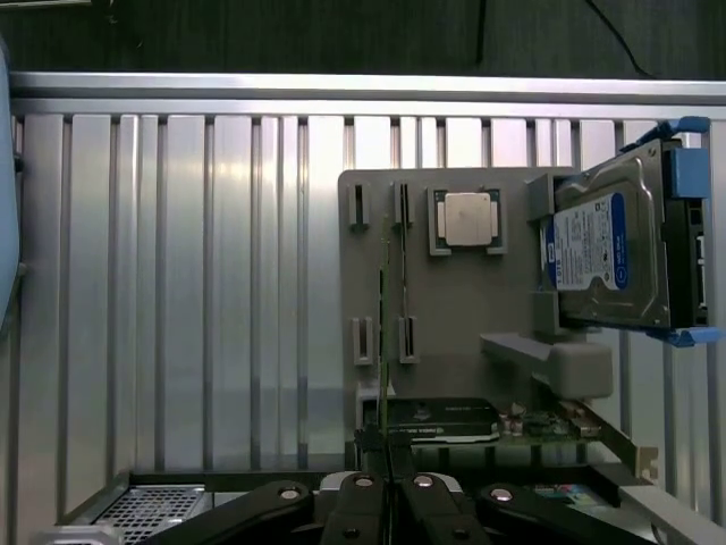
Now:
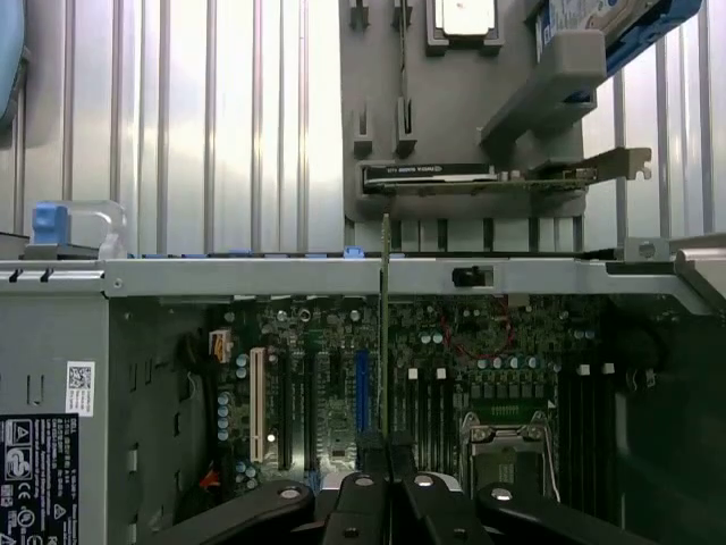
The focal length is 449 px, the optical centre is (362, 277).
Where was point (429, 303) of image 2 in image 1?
hidden
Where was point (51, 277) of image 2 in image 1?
out of view
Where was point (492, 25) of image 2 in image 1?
[496, 233]
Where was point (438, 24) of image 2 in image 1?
[440, 233]
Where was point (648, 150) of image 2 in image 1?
[654, 449]
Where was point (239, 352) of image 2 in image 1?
out of view
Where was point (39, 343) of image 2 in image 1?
out of view
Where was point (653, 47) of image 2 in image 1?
hidden
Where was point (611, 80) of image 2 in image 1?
hidden
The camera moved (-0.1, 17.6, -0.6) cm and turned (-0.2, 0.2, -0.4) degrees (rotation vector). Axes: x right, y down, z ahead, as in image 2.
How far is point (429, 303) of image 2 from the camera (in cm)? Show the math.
Match in image 1: hidden, so can't triangulate
Depth by eye ≈ 36.2 cm
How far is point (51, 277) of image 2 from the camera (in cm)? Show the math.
Match in image 1: out of view, so can't triangulate
Depth by eye ≈ 20.7 cm
